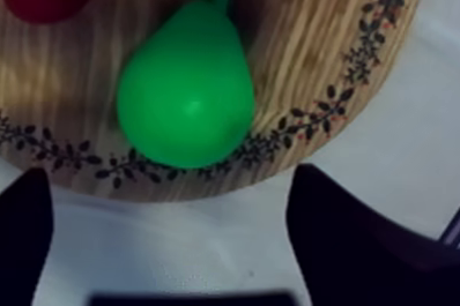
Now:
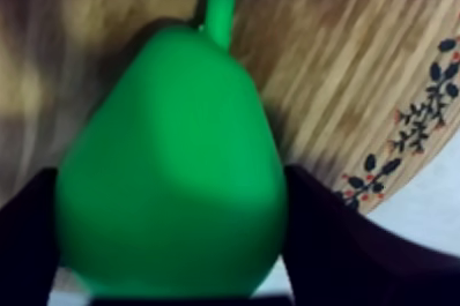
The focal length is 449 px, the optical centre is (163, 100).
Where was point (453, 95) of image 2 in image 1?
[381, 41]
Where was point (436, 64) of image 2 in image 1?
[362, 20]
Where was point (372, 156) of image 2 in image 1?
[332, 86]
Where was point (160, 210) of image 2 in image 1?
[191, 73]
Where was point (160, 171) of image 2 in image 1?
[190, 55]
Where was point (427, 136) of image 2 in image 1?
[369, 71]
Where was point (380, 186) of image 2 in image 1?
[343, 110]
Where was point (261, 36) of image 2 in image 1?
[247, 11]
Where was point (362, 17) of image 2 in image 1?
out of view
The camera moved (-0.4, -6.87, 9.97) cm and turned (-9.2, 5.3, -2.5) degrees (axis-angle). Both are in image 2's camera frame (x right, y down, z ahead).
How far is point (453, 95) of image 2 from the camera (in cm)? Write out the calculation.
Same point in image 1: (381, 41)
Lens distortion: too large to triangulate
Depth by eye ≈ 15.0 cm
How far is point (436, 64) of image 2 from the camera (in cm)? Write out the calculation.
Same point in image 1: (362, 20)
Lens distortion: too large to triangulate
Depth by eye ≈ 14.6 cm
